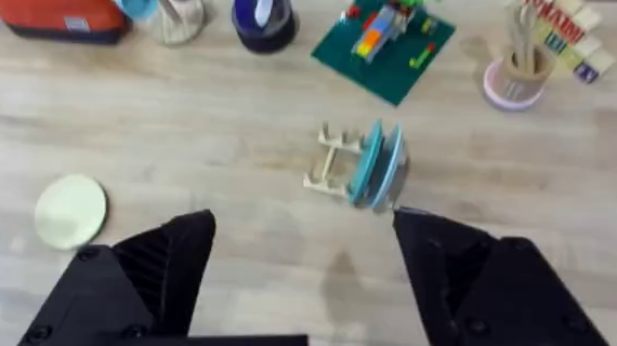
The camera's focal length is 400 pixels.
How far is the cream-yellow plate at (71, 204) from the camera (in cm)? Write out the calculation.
Actual size: about 11.5 cm
Opposite edges: (58, 248), (82, 175)
Apparent size = sqrt((82 - 58)^2 + (248 - 175)^2) = 77 px
Distance from the camera = focal length * actual size / apparent size = 400 * 11.5 / 77 = 59.7 cm
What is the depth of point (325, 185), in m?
0.553
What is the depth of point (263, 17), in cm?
60.2
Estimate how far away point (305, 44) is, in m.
0.631
